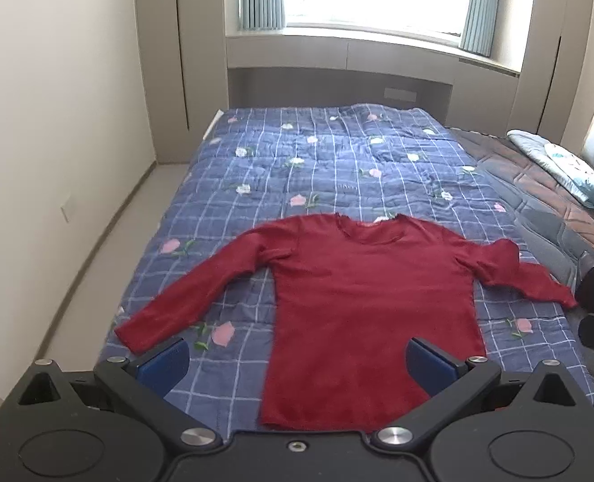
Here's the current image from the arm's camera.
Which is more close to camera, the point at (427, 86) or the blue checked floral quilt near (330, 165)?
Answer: the blue checked floral quilt near (330, 165)
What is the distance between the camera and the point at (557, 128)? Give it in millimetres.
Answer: ~1781 mm
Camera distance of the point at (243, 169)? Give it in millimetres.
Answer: ~1015 mm
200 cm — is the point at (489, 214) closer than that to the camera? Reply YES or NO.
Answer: YES
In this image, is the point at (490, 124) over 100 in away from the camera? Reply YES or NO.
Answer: NO
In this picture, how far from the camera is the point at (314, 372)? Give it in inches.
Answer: ~19.8 in
